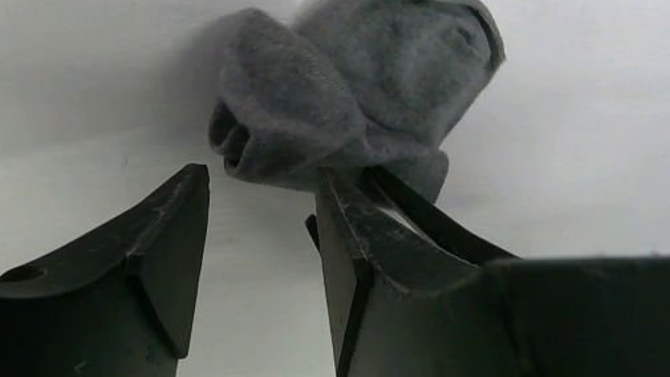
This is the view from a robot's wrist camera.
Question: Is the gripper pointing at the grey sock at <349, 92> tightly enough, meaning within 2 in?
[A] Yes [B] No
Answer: [A] Yes

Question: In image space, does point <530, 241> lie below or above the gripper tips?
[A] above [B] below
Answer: [B] below

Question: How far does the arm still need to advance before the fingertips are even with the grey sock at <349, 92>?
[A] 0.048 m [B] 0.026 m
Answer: [B] 0.026 m

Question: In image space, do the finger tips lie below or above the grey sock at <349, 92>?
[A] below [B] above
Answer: [A] below

